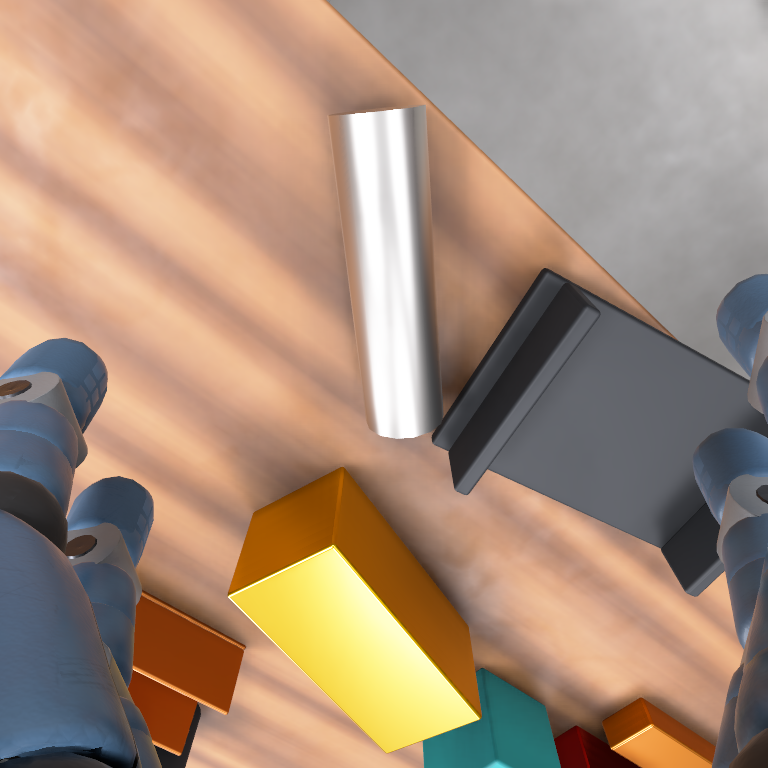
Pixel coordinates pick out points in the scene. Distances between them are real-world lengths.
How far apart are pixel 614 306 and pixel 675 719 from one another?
0.312 meters

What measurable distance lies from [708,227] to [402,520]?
953mm

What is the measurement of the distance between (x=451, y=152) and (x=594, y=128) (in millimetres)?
839

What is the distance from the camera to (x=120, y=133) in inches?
9.22

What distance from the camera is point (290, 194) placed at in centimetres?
24.4

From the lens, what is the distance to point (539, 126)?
0.946 meters

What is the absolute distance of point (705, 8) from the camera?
34.33 inches

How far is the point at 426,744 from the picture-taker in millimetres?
372

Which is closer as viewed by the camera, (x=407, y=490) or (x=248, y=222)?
(x=248, y=222)

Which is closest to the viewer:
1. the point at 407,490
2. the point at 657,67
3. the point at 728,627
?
the point at 407,490

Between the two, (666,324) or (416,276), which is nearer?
(416,276)

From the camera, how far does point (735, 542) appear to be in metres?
0.110

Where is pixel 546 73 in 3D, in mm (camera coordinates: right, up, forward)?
(253, 483, 912)

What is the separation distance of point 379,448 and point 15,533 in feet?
0.778

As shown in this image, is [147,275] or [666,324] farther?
[666,324]

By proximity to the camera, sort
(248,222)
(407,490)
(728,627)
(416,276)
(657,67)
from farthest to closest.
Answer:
(657,67) > (728,627) > (407,490) > (248,222) > (416,276)

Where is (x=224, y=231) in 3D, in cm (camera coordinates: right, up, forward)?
(-6.8, 6.5, 25.2)

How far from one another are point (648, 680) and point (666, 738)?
0.119 ft

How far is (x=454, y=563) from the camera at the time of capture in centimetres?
33.6

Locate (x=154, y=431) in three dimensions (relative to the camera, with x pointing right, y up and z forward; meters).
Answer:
(-0.116, -0.024, 0.297)

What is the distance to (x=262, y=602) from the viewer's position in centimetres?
26.8

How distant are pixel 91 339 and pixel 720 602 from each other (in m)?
0.377

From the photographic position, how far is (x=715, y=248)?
3.391 ft
